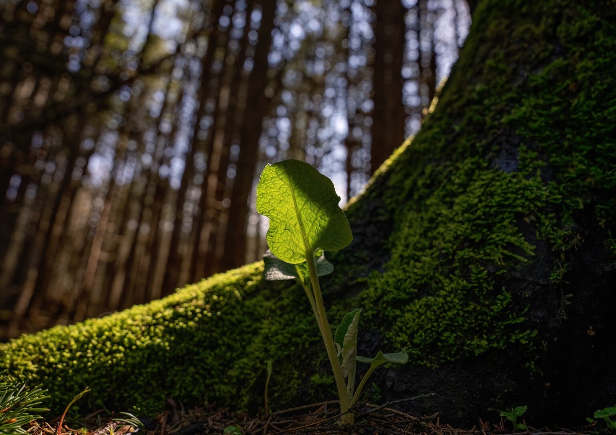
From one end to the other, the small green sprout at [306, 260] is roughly 6.7in.
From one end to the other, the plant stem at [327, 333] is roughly 4.1in.
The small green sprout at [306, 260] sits 10.3in from the camera.
